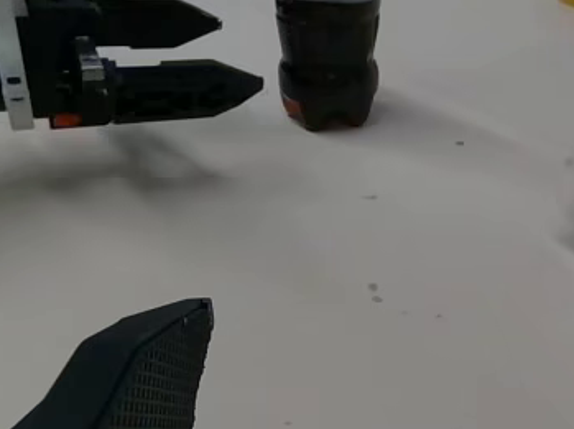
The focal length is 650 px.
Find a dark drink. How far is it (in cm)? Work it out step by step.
Location: (326, 17)
Edges: (283, 55), (372, 55)
Apparent span = 372 − 283 = 89 px
Physical span ≈ 5.0 cm
Distance = focal length × physical span ÷ apparent span = 650 × 5.0 ÷ 89 = 36.5 cm
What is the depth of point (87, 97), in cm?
29.0
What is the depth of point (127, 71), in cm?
30.2
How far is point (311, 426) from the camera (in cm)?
21.6
